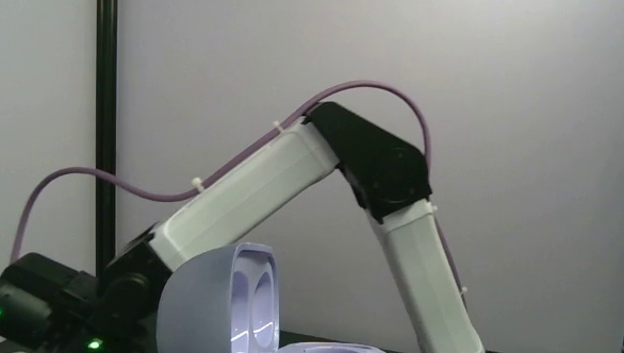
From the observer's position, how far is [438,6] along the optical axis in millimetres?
775

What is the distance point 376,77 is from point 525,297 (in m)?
0.463

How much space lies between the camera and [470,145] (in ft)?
2.585

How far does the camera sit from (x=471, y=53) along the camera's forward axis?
2.521 feet

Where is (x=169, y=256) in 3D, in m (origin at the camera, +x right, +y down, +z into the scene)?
(-0.122, 0.069, 0.404)

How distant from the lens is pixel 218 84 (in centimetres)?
92.1

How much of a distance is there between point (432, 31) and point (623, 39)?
0.969 feet

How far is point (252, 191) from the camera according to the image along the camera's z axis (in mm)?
415

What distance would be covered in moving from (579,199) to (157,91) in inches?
32.39

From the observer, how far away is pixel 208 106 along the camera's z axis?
93.5cm

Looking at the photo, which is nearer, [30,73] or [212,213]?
[212,213]

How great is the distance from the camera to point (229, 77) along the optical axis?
2.992 ft

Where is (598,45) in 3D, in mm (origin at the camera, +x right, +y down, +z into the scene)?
(455, -209, 706)

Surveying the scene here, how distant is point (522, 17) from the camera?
0.737m

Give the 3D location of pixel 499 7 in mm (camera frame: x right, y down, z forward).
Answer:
(312, -280, 745)

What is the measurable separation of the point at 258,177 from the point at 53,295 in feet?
0.658

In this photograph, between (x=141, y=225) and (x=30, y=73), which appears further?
(x=141, y=225)

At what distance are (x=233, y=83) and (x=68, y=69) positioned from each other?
1.050ft

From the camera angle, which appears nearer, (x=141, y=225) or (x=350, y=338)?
(x=350, y=338)

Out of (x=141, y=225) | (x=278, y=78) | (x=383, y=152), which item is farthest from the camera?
(x=141, y=225)

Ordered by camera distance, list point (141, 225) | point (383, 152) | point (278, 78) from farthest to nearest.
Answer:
point (141, 225) > point (278, 78) > point (383, 152)

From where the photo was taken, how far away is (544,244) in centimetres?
76.8

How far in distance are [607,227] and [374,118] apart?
42.5cm
